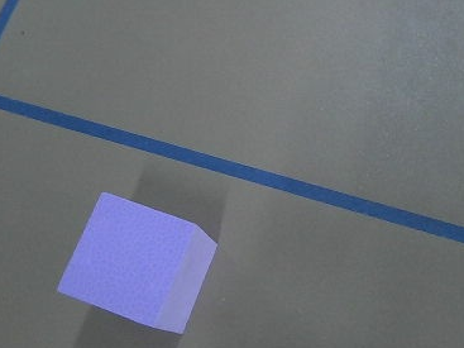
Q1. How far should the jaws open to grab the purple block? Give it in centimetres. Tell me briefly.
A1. Close to 8.0 cm.

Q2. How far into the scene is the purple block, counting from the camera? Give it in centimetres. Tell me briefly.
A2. 32.6 cm.

